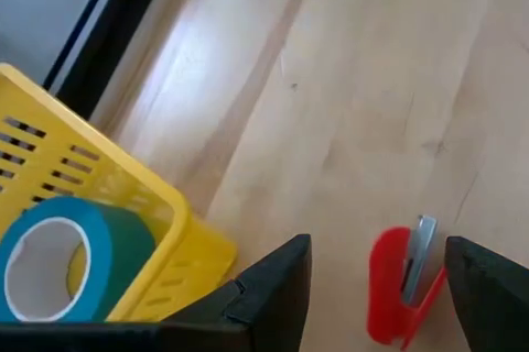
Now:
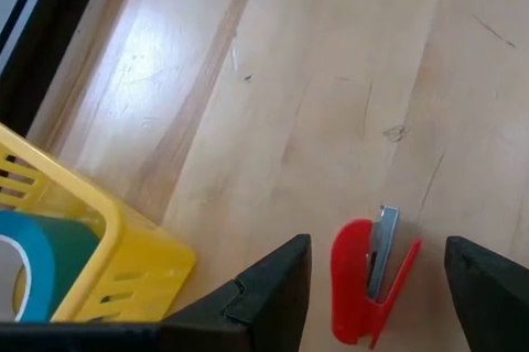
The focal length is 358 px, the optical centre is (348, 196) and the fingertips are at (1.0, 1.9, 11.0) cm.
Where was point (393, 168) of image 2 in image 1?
[431, 180]
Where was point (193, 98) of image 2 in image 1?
[241, 101]
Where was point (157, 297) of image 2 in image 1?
[201, 286]
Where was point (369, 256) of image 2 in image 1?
[406, 263]
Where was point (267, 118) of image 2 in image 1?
[310, 124]
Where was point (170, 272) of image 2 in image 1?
[212, 263]
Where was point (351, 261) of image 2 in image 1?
[387, 266]
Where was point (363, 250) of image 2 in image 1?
[400, 256]
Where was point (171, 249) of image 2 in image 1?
[215, 241]
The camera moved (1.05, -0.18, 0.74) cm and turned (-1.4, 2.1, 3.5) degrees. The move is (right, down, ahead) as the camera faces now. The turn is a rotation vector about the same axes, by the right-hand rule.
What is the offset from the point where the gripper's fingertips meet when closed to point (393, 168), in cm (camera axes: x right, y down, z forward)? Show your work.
In image 1: (431, 180)
Lens distortion: small
With the camera's turn undone = (431, 180) rotated by (1.4, -2.1, -3.5) degrees = (416, 167)
Shift in x = 416 - 393 = 23 px
Pixels from centre = 416 - 348 = 68 px
Depth = (focal length * move right - pixels from centre * move ahead) / shift = (358 * 1.05 - 68 * 0.74) / 23 = (375.9 - 50.32) / 23 = 325.58 / 23 = 14.2 cm
Right of the camera = (x - centre x) * depth / focal length = (393 - 348) * 14.2 / 358 = 1.8 cm
Down from the camera = (y - centre y) * depth / focal length = (168 - 196) * 14.2 / 358 = -1.1 cm
From the fingertips = (right, down, depth) - fingertips = (1.8, -1.1, 14.2) - (1.0, 1.9, 11.0) = (0.8, -3.0, 3.2) cm
Between the fingers? no
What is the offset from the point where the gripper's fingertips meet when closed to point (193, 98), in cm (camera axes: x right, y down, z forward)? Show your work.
In image 1: (241, 101)
Lens distortion: small
With the camera's turn undone = (241, 101) rotated by (1.4, -2.1, -3.5) degrees = (220, 98)
Shift in x = 220 - 193 = 27 px
Pixels from centre = 220 - 348 = -128 px
Depth = (focal length * move right - pixels from centre * move ahead) / shift = (358 * 1.05 - (-128) * 0.74) / 27 = (375.9 - (-94.72)) / 27 = 470.62 / 27 = 17.4 cm
Right of the camera = (x - centre x) * depth / focal length = (193 - 348) * 17.4 / 358 = -7.5 cm
Down from the camera = (y - centre y) * depth / focal length = (98 - 196) * 17.4 / 358 = -4.8 cm
From the fingertips = (right, down, depth) - fingertips = (-7.5, -4.8, 17.4) - (1.0, 1.9, 11.0) = (-8.5, -6.7, 6.4) cm
Between the fingers? no
